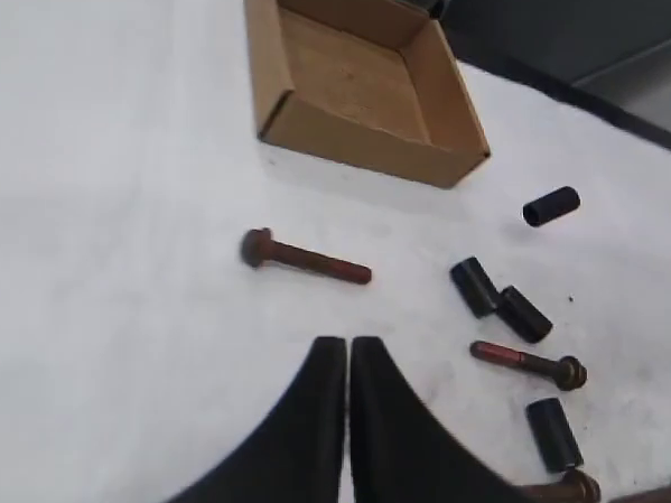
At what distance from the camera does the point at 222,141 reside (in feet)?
1.021

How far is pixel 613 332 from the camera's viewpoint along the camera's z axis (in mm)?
396

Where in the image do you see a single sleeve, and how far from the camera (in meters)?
(550, 207), 0.381 meters

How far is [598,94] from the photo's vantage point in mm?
1002

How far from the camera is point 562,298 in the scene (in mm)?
389

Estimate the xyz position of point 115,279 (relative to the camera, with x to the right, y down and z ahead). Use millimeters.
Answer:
(-93, 12, 237)

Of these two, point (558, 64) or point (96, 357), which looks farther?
point (558, 64)

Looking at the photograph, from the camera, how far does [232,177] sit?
0.300m

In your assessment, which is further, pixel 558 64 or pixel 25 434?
pixel 558 64

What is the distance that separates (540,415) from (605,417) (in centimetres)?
6.7

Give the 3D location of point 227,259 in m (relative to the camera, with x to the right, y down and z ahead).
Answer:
(-0.052, 0.004, 0.270)

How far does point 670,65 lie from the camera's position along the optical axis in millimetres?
897

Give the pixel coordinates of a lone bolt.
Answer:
(307, 258)

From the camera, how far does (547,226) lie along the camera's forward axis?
433mm

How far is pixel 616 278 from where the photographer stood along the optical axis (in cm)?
44.1

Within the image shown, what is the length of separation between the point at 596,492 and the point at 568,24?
33.16 inches

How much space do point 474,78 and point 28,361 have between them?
44.8cm

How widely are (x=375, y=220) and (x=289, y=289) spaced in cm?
8.7

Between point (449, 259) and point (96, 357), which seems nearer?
point (96, 357)
